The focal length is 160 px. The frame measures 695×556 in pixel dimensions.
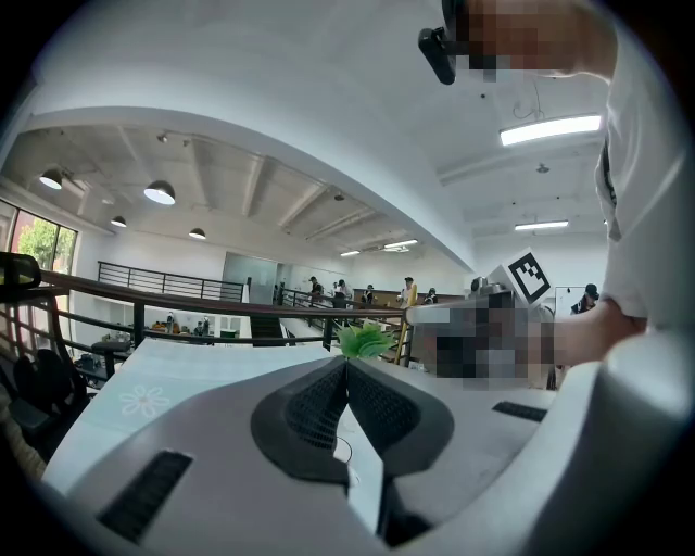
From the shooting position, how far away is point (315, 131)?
45.82 inches

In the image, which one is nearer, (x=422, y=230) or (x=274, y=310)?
(x=274, y=310)

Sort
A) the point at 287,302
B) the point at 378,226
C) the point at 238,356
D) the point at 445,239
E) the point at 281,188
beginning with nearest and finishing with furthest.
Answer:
the point at 238,356
the point at 445,239
the point at 281,188
the point at 378,226
the point at 287,302

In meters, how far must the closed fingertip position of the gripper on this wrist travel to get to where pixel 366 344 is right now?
0.291

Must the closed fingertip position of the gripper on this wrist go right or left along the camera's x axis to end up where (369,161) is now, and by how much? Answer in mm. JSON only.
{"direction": "right", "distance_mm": 240}

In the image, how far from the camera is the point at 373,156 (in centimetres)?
160.7

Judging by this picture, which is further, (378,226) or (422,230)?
(378,226)

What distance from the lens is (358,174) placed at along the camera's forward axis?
1.445 metres

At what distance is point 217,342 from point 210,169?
179.71 inches

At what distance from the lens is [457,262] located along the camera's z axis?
352.8cm

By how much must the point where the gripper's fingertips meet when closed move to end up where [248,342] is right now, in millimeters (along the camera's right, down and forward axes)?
(-642, 368, 811)

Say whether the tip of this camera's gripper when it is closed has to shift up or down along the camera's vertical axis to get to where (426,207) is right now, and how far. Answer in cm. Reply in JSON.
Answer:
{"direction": "up", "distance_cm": 112.4}

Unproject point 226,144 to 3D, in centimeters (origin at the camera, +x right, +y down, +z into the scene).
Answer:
(-244.1, -268.3, 232.8)

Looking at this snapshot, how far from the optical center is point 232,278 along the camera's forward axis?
222.63 inches

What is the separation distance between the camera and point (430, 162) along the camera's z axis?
248.2 centimetres

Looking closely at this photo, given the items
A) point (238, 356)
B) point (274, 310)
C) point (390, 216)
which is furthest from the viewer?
point (390, 216)

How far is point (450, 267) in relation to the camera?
473.4 centimetres

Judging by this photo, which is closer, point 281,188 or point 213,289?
point 281,188

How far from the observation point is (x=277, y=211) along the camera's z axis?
17.259 ft

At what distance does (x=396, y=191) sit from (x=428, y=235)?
93.5 cm

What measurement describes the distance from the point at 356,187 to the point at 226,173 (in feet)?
12.933

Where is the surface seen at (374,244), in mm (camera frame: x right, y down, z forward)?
(980, -1167, 5826)

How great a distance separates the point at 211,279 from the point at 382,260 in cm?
649.1

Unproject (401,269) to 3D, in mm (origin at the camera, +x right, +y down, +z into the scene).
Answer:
(1959, -260, 5754)

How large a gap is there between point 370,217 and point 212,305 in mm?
4587

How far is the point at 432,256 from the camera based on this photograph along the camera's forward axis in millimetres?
5162

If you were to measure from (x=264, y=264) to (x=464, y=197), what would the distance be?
7.048m
